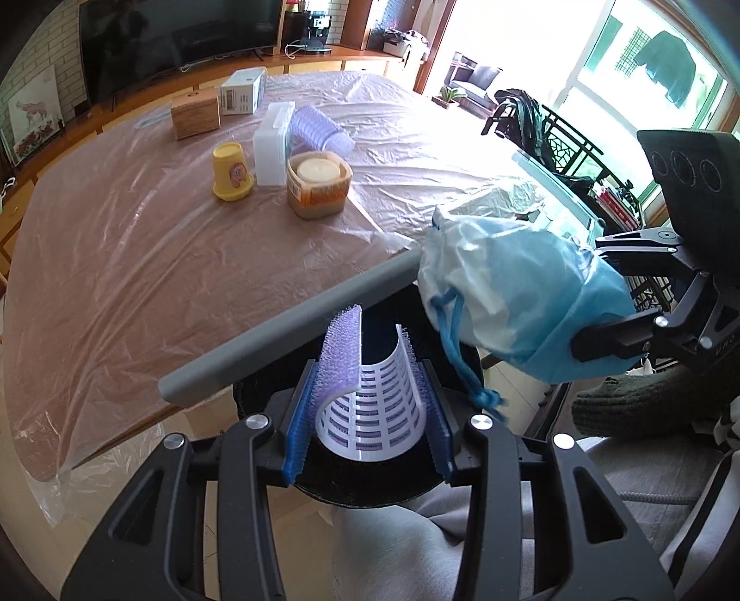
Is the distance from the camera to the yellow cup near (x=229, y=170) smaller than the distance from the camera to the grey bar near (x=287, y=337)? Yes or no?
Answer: No
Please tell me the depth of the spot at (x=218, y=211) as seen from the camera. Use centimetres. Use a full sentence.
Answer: In camera coordinates, the spot at (x=218, y=211) has a depth of 19.5 centimetres.
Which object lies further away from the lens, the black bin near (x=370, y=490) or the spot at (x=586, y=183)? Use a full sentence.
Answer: From the camera's viewpoint, the farther of the black bin near (x=370, y=490) and the spot at (x=586, y=183) is the spot at (x=586, y=183).
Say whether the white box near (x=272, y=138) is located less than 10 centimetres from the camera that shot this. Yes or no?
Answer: No
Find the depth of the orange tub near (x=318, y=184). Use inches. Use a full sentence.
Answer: The distance from the camera to the orange tub near (x=318, y=184) is 7.3 inches.
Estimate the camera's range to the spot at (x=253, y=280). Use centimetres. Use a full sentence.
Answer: The z-distance from the camera to the spot at (x=253, y=280) is 17.3 centimetres.
